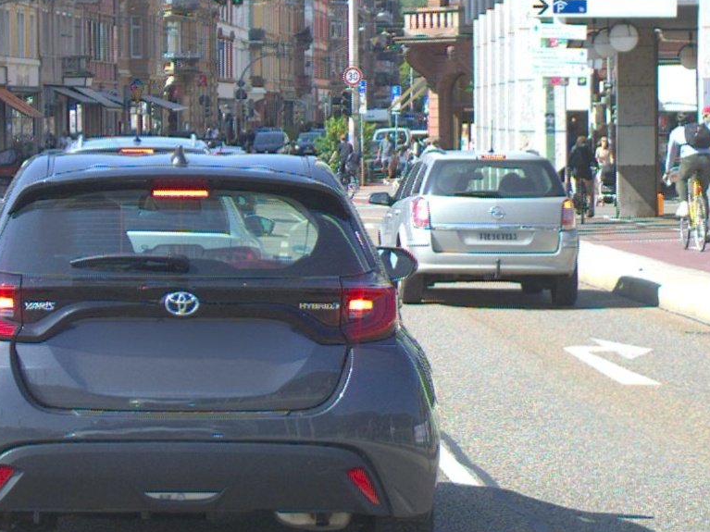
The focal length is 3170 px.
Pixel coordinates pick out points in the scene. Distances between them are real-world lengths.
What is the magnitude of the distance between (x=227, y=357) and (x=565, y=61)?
39.5 metres

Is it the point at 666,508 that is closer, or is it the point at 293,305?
the point at 293,305

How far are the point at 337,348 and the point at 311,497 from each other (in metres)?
0.50

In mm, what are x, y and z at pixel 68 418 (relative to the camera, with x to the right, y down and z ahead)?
(-929, 492, 10286)

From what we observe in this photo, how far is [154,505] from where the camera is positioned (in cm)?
1028

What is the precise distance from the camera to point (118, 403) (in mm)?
10350

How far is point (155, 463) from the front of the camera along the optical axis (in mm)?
10309

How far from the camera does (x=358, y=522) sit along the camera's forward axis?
10548 millimetres

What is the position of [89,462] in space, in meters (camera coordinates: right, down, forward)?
(-0.86, 0.63, 10.27)

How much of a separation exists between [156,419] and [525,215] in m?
18.9

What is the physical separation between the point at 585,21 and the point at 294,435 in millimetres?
39504

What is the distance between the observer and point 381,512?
33.9 feet

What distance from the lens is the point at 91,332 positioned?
406 inches

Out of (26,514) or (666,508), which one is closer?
(26,514)

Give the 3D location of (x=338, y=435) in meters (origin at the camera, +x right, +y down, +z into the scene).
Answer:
(-0.05, 0.55, 10.36)

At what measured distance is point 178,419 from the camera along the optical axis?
10.4 m

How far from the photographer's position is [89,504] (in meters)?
10.2

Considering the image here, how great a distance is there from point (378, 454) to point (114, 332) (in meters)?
0.95

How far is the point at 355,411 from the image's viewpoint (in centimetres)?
1036

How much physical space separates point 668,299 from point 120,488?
20.9 metres
